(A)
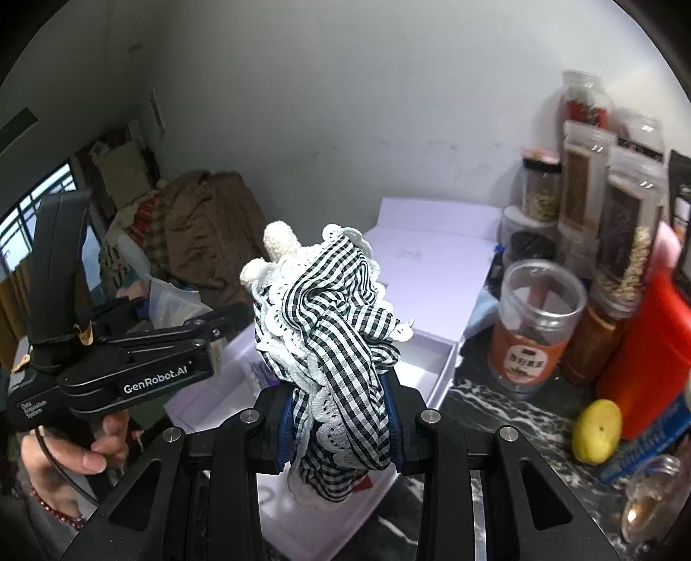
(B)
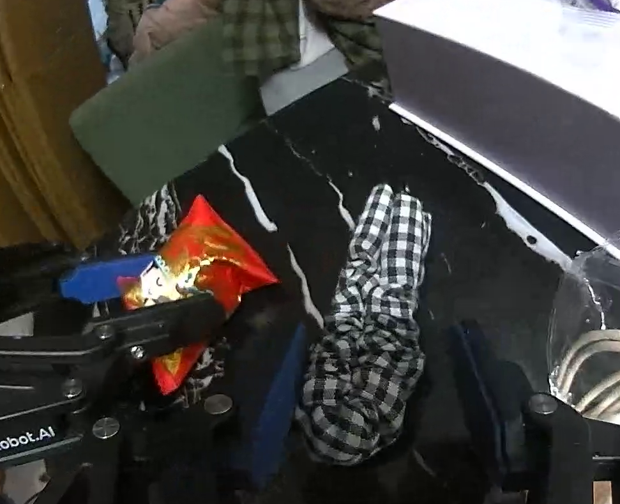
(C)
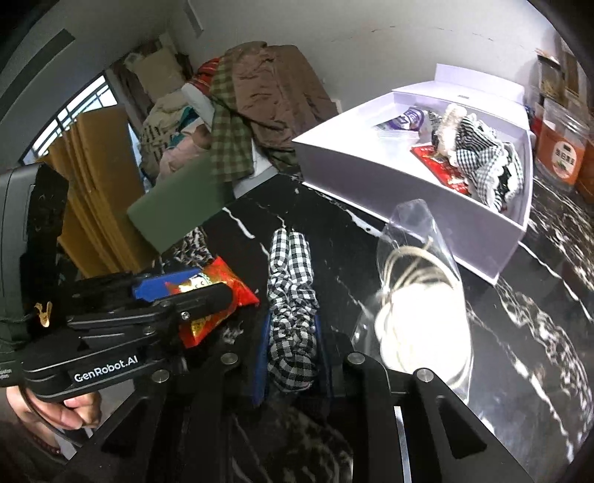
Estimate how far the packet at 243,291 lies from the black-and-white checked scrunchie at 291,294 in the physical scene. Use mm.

49

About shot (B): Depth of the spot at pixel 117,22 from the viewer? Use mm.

1548

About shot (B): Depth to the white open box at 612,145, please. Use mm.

87

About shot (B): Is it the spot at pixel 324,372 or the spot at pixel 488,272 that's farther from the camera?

spot at pixel 488,272

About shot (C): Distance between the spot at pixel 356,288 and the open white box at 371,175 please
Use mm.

90

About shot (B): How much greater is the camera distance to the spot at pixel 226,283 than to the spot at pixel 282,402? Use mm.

59

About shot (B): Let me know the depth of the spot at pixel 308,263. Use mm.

164

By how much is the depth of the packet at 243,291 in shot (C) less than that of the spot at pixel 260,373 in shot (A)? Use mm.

119

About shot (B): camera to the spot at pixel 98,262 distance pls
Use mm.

156

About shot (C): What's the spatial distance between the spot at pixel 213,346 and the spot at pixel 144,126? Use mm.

2094

